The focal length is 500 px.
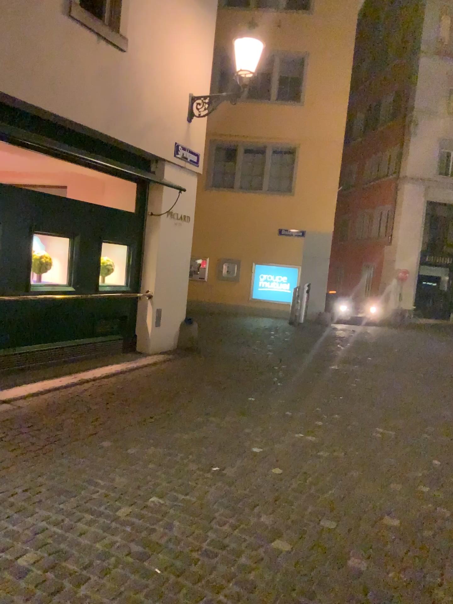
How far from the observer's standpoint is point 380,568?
2652mm

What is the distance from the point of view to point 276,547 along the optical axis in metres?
2.74

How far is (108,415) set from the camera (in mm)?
4832

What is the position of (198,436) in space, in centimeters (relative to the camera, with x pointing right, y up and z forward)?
(-24, -123, 439)

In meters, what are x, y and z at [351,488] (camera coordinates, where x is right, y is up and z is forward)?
(0.89, -1.37, 3.56)

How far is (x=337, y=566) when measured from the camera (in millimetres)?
2629

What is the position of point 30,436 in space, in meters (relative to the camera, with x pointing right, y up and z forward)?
(-1.61, -1.16, 4.13)

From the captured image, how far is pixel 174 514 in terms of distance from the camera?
299 centimetres

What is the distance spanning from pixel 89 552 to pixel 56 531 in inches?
11.6

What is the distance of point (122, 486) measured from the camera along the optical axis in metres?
3.33

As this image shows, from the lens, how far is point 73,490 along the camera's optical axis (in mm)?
3225

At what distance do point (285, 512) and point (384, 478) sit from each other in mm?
1044

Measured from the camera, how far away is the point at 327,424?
485cm

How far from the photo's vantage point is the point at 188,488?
11.0 feet
